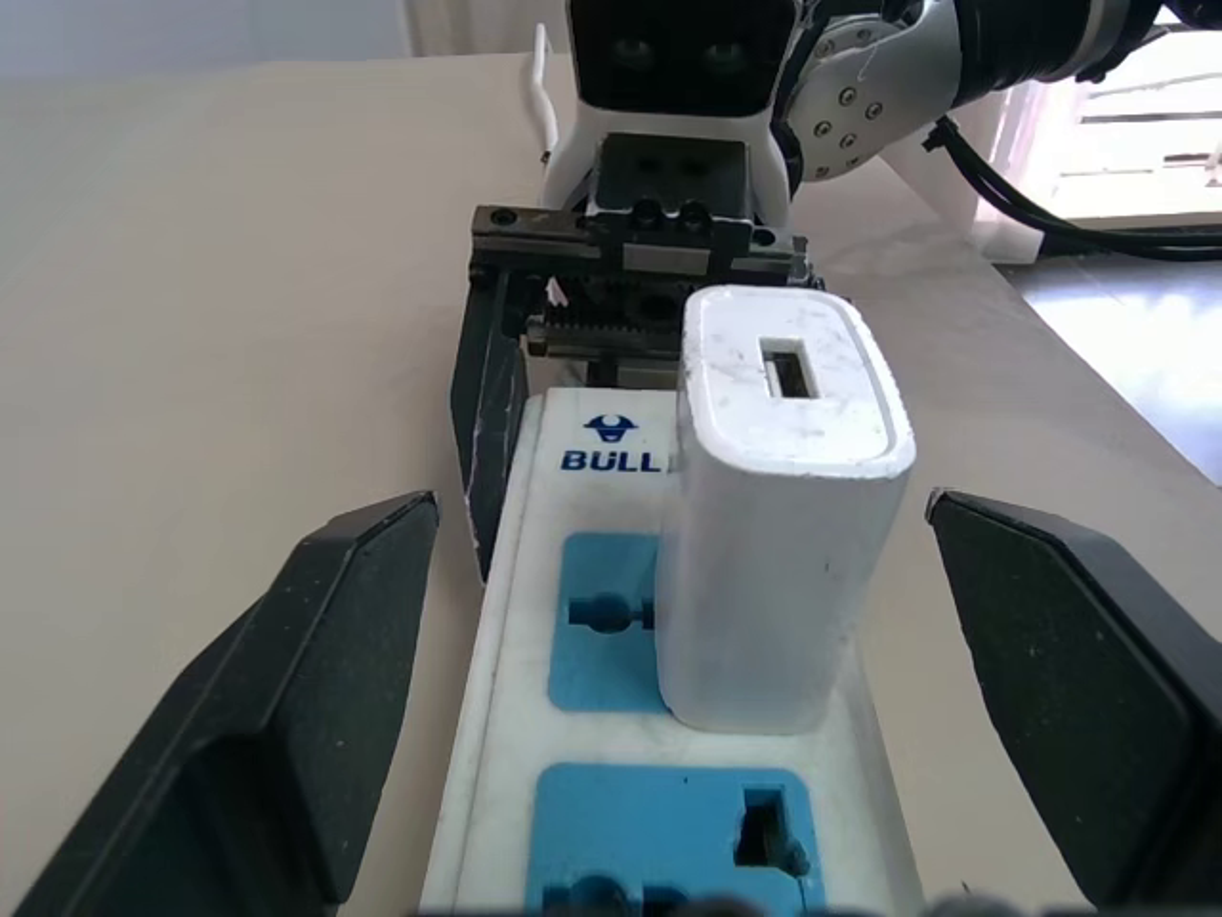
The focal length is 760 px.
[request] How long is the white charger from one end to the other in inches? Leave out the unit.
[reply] 2.3
